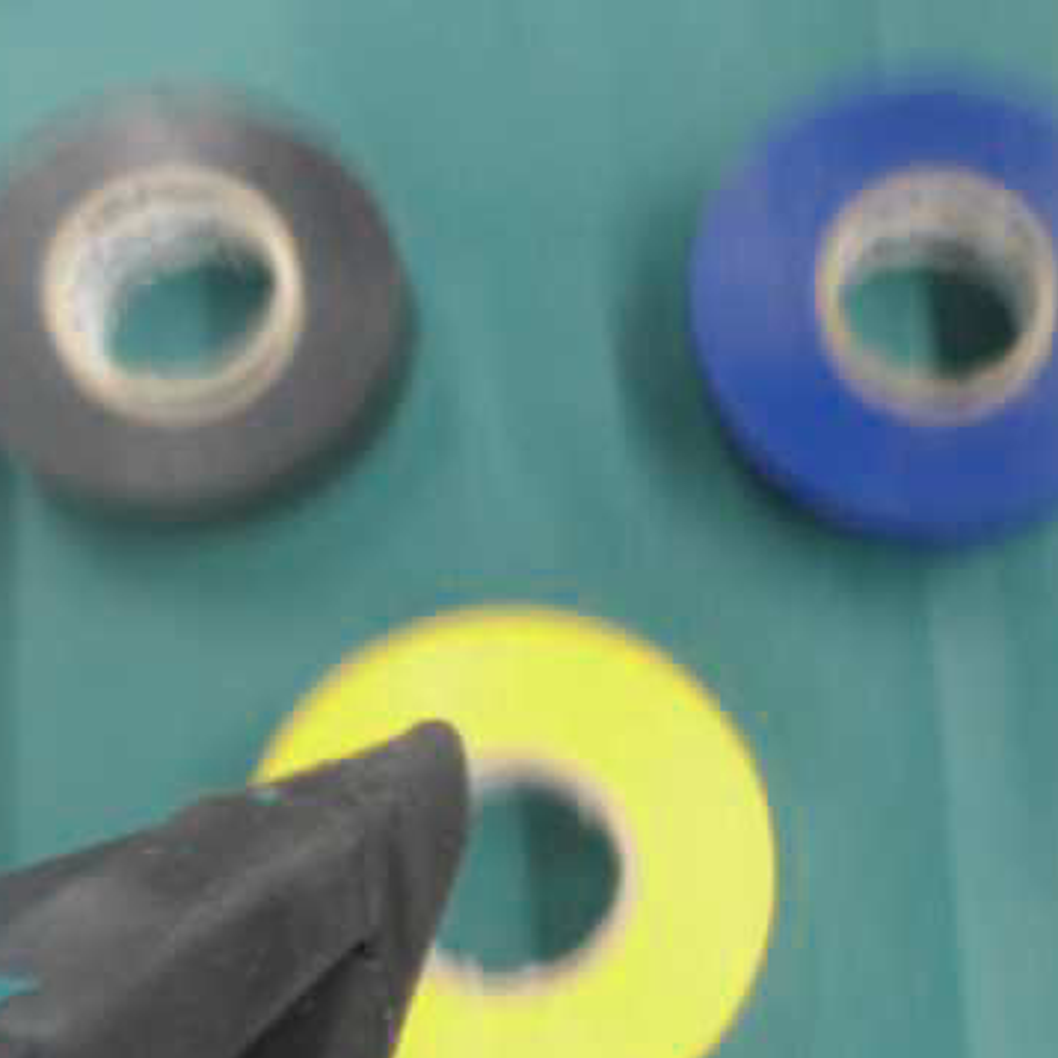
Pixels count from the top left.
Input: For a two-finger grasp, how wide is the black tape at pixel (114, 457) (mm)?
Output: It measures about 68 mm.
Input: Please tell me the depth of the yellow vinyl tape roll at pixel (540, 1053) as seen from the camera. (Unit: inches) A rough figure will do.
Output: Somewhere near 10 in.
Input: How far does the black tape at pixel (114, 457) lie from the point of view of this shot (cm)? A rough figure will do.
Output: Around 28 cm.
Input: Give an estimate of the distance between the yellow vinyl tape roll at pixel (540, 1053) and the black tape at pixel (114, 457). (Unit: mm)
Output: ~109 mm
